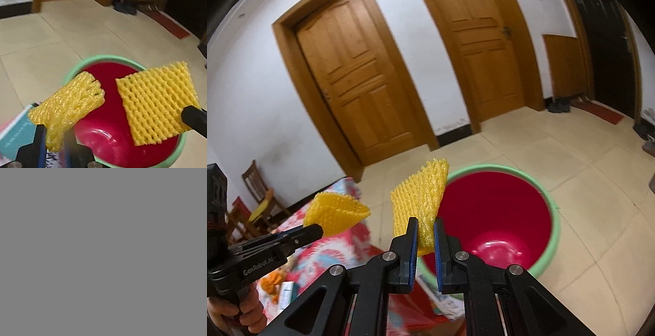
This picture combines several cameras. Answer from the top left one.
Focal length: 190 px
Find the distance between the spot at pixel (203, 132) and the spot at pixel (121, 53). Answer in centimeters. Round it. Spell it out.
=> one hundred thirty-two centimetres
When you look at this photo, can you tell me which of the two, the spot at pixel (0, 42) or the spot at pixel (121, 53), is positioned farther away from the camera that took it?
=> the spot at pixel (121, 53)
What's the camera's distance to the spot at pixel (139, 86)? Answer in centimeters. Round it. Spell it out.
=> nineteen centimetres
